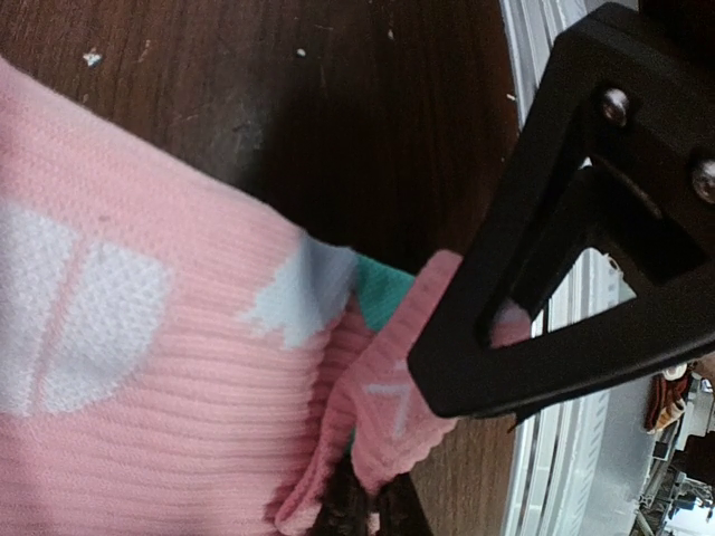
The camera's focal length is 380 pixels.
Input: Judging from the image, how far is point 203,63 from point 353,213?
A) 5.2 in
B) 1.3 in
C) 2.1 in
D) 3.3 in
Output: C) 2.1 in
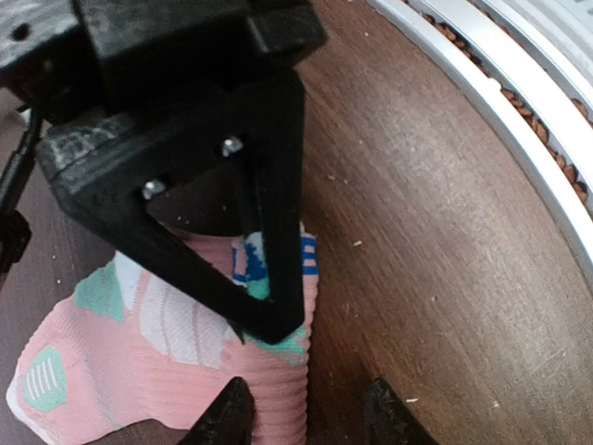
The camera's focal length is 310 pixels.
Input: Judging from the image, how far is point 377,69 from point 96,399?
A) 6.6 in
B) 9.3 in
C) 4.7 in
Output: B) 9.3 in
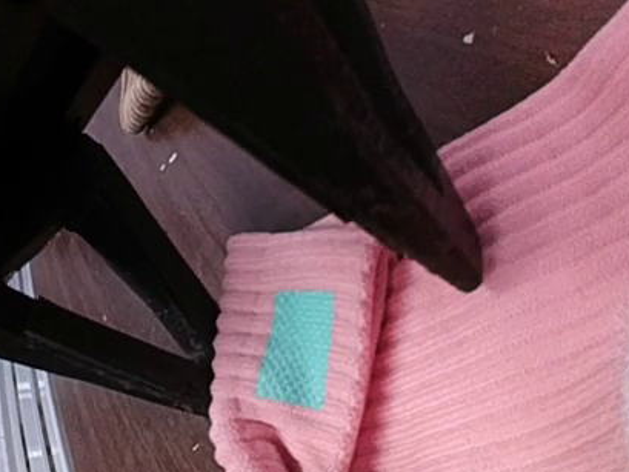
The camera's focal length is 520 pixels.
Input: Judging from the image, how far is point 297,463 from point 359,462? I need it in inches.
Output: 0.5 in
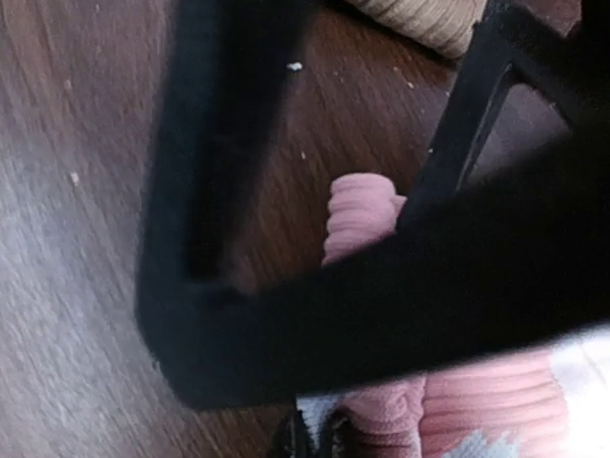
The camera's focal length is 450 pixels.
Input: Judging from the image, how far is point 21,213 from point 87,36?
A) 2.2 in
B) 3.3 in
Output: A) 2.2 in
